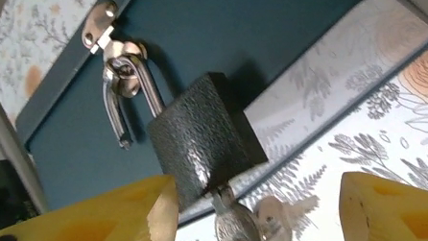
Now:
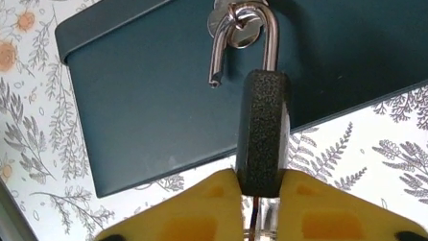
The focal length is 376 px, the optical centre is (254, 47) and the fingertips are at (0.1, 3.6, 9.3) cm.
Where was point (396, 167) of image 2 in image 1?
[353, 162]
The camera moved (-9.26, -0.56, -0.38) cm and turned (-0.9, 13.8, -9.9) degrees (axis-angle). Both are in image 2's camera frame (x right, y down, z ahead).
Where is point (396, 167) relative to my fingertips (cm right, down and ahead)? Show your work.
Same point in image 1: (353, 162)
Lens distortion: small
Without the rotation = (353, 162) rotated by (0.9, -13.8, 9.9) degrees = (241, 160)
Disparity in x = 241 - 396 = -155 px
Pixels from centre = 241 - 254 = -13 px
Depth = (focal length × move right - pixels from centre × move ahead) / disparity = (376 × (-9.26) - (-13) × (-0.38)) / (-155) = (-3481.76 - 4.94) / (-155) = -3486.7 / (-155) = 22.5 cm
Right of the camera = (x - centre x) × depth / focal length = (396 - 254) × 22.5 / 376 = 8.5 cm
Down from the camera = (y - centre y) × depth / focal length = (167 - 47) × 22.5 / 376 = 7.2 cm
From the fingertips = (right, down, depth) - fingertips = (8.5, 7.2, 22.5) - (0.1, 3.6, 9.3) = (8.4, 3.6, 13.2) cm
Is that point where the fingertips would close? no
